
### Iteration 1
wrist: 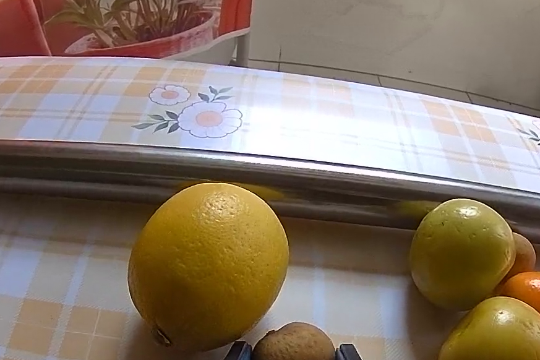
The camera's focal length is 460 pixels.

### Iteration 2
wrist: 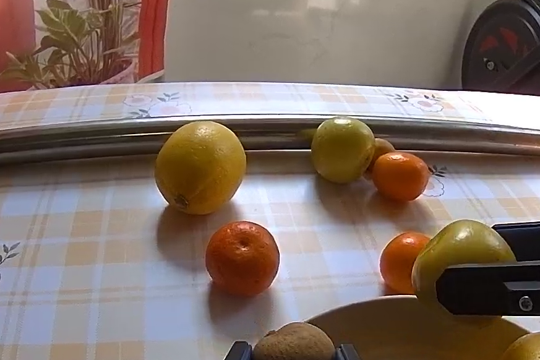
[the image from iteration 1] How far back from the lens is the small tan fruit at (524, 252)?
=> About 7.8 inches.
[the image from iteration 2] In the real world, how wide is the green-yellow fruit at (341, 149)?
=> About 1.8 inches.
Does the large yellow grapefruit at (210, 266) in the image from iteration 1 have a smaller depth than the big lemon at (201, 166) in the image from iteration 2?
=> Yes.
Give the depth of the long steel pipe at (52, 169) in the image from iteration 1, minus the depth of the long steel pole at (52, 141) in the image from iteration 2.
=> -4.0 inches.
